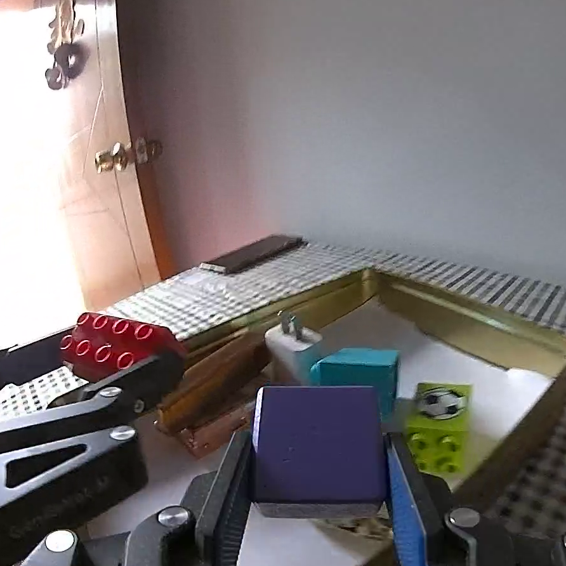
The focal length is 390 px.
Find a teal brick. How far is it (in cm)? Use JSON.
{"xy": [359, 375], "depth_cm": 19.3}
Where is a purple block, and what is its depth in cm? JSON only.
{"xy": [318, 451], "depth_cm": 10.8}
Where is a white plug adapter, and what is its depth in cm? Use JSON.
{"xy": [292, 349], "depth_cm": 22.5}
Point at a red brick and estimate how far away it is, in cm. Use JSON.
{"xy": [115, 343], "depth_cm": 16.1}
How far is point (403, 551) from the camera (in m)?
0.079
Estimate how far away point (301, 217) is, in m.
0.646
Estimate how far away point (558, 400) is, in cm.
19.0
